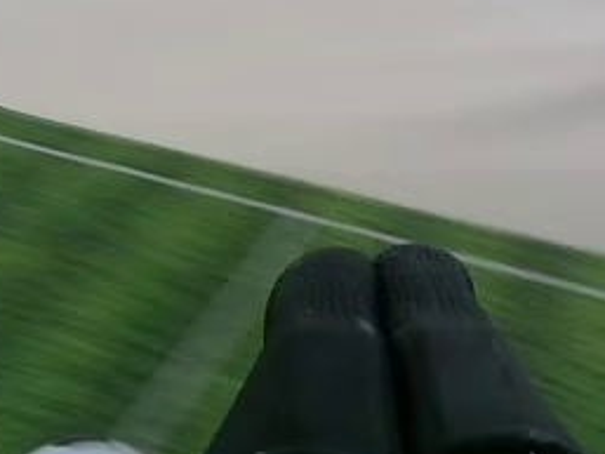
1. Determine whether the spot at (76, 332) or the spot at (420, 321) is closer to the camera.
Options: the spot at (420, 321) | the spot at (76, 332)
the spot at (420, 321)
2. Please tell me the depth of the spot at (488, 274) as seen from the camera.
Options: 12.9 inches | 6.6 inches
6.6 inches
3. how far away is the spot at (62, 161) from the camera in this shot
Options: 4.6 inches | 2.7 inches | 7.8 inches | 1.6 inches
7.8 inches
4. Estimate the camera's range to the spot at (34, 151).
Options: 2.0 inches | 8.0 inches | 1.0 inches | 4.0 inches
8.0 inches
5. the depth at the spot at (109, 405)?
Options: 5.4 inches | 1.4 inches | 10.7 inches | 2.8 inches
5.4 inches
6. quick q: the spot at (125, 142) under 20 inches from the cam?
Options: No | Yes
Yes
